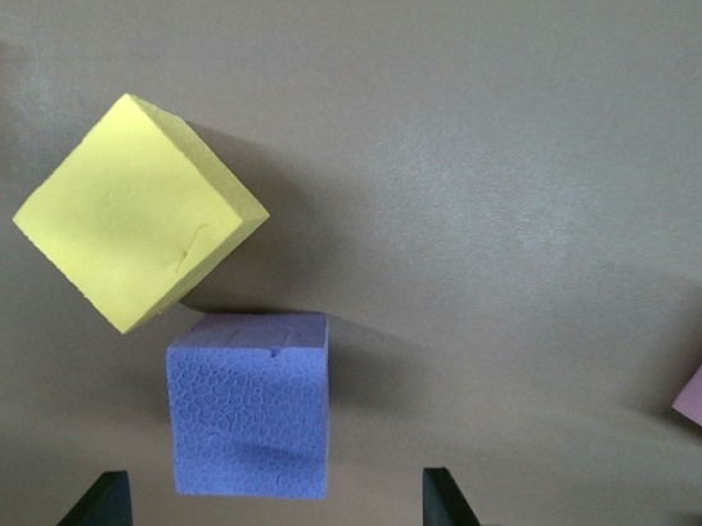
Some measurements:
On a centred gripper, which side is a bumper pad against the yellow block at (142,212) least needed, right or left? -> Right.
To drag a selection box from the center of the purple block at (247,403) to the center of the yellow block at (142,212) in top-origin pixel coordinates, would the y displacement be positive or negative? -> Negative.
